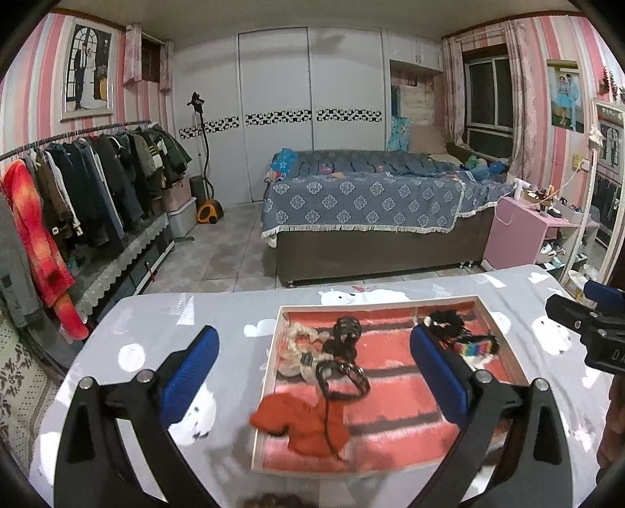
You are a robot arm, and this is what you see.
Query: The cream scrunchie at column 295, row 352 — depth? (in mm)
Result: Roughly 284 mm.
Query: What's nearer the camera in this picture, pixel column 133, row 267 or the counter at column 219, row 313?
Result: The counter at column 219, row 313.
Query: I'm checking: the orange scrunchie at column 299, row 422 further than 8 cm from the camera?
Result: Yep.
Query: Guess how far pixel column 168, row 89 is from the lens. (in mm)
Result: Roughly 2231 mm.
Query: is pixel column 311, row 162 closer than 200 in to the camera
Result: Yep.
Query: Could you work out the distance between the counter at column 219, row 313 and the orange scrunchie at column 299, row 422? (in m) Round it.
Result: Roughly 0.26 m.
